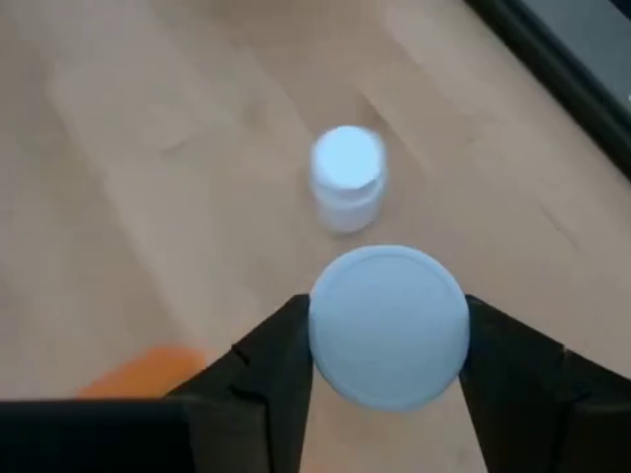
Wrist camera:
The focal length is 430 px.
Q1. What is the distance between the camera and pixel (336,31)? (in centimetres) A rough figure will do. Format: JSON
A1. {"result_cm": 32}

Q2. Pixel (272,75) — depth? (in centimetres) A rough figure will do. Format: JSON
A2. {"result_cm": 31}

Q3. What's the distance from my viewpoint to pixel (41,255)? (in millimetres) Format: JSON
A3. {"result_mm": 281}

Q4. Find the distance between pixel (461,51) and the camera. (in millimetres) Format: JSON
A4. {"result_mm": 315}

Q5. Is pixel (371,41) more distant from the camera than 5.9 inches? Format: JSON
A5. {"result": true}

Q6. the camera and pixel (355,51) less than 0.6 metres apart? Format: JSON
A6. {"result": true}

